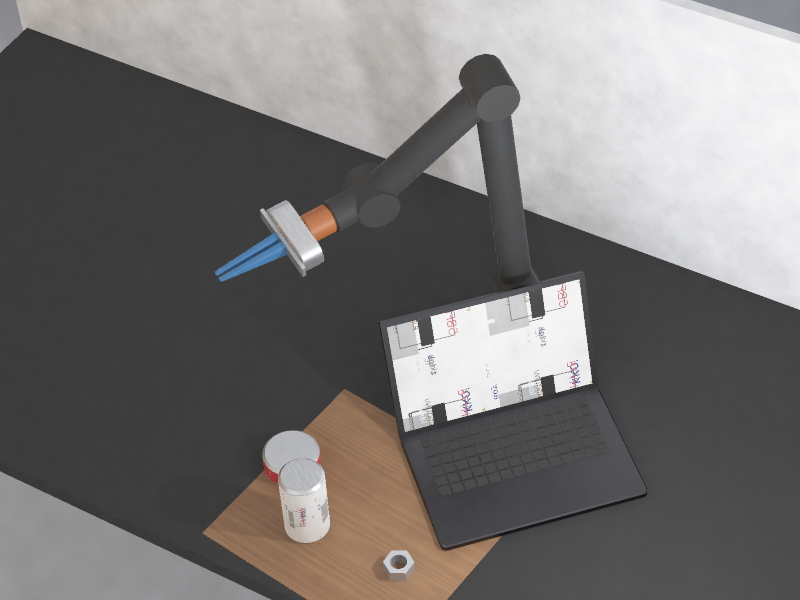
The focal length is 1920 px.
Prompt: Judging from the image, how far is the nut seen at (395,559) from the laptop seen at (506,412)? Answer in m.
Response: 0.31

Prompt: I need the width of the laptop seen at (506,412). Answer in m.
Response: 0.31

